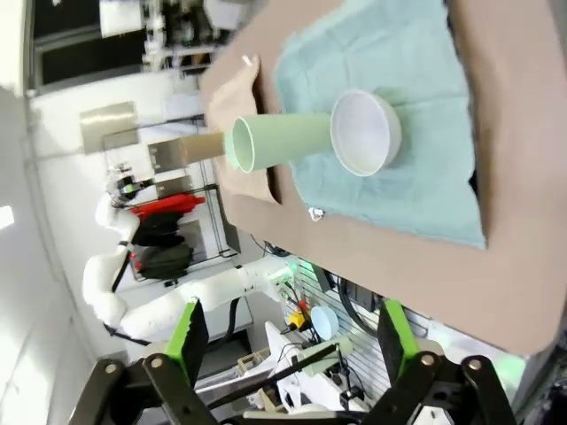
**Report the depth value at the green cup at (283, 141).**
Roughly 0.46 m from the viewpoint.

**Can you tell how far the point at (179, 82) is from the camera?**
It's about 3.84 m away.

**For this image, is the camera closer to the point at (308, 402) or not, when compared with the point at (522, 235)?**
No.

